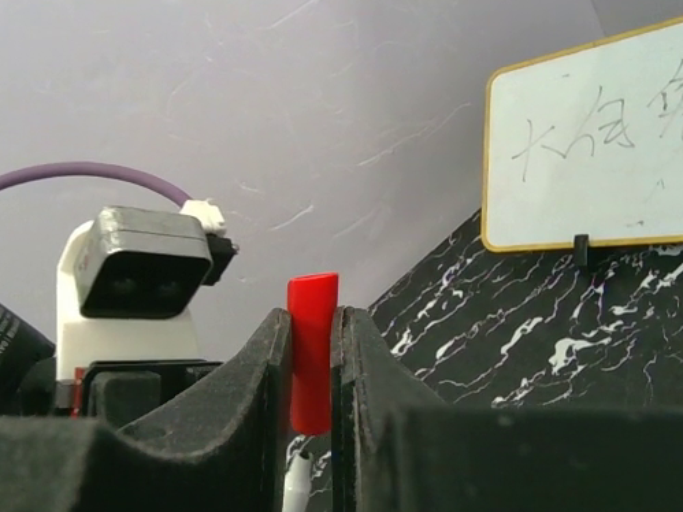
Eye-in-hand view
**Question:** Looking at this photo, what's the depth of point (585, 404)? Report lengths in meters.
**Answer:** Looks like 0.484 m.

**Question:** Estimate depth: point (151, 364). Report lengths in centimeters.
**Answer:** About 22.7 cm from the camera.

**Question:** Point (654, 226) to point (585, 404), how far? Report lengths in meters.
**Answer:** About 0.174 m apart.

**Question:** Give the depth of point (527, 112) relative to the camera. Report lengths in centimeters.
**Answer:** 63.3 cm, roughly.

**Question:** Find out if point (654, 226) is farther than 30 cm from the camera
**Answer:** Yes.

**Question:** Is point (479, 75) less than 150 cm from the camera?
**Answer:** Yes.

